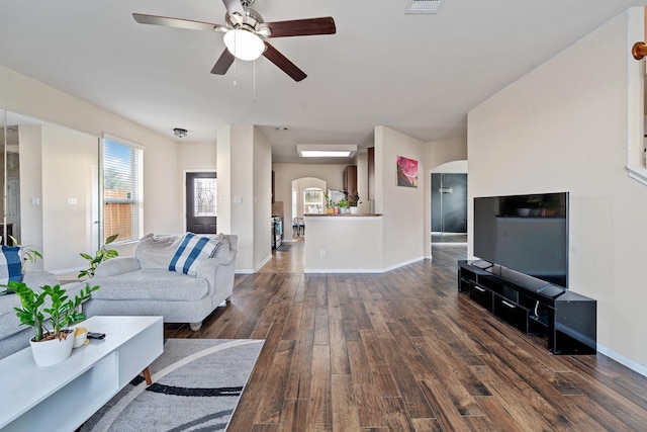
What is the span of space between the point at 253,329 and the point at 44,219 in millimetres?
3096

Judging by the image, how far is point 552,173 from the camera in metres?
2.70

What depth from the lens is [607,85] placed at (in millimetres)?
2176

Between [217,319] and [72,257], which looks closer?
[217,319]

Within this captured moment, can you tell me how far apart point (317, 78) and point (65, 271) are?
4159mm

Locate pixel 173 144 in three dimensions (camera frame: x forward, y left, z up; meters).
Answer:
(6.16, 3.32, 1.59)

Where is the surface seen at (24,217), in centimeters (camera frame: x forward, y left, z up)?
(323, 347, -1)

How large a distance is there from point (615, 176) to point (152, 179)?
663 cm

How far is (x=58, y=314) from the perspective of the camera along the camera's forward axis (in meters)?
1.43

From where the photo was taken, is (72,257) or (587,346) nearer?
(587,346)

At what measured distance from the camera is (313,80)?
3168mm

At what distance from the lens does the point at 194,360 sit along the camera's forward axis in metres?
2.10

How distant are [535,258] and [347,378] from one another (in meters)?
2.07

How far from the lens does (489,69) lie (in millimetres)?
2922

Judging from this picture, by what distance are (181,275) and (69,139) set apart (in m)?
2.75

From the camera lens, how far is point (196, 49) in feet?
8.41

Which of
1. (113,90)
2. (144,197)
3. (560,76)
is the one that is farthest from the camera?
(144,197)

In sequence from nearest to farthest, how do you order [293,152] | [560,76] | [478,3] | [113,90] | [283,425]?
1. [283,425]
2. [478,3]
3. [560,76]
4. [113,90]
5. [293,152]

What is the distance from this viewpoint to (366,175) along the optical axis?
723 centimetres

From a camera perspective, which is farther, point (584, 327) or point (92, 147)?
point (92, 147)

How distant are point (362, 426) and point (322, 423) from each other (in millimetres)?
211

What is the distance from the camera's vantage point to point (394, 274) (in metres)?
4.87

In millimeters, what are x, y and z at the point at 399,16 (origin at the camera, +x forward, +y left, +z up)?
(2107, -578, 1508)
